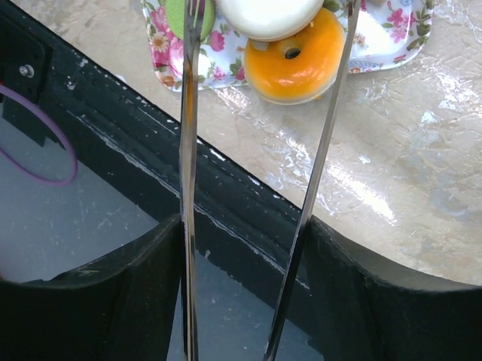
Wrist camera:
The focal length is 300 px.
Distance from the claw tips to the white donut at 265,20 is estimated at one hundred fifteen millimetres.
Relative to the end effector, the orange donut at 295,68 falls on the right.
The arm's lateral step to align the jaws with the floral tray at 392,34 is one hundred three millimetres to the right.
Ignoring sideways offset, the orange donut at 295,68 is ahead of the fingertips along the approach axis by one hundred millimetres.
